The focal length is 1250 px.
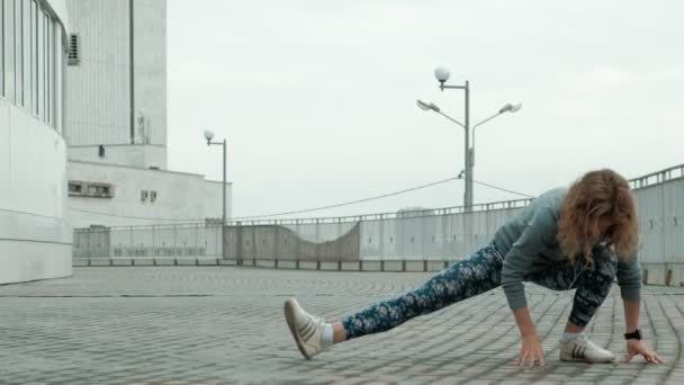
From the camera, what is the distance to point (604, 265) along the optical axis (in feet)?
20.5

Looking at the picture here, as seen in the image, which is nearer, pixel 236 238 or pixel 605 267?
pixel 605 267

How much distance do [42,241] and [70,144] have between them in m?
47.7

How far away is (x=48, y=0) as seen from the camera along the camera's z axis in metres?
25.8

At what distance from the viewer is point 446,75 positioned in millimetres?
34219

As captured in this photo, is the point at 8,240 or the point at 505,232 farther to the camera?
the point at 8,240

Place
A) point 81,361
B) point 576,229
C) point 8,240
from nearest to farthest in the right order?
point 576,229 → point 81,361 → point 8,240

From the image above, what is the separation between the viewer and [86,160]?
6894cm

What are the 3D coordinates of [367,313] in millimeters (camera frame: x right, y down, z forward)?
(135, 643, 6625)

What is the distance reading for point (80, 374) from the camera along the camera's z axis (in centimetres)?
638

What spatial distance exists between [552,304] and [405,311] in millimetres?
6382

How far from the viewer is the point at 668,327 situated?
9289 millimetres

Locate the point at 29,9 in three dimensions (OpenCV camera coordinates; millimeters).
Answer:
(-5922, -3468, 23625)

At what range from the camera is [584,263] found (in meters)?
6.26

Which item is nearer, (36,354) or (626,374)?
(626,374)

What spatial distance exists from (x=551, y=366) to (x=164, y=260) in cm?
4767

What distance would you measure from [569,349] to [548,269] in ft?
1.64

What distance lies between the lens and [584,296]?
6.40 m

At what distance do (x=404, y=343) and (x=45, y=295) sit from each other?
362 inches

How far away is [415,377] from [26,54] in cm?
1830

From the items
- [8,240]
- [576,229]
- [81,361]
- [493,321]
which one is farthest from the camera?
[8,240]

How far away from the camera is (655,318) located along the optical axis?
10320 mm

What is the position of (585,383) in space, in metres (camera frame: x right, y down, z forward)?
(1.12, 0.88, 5.75)
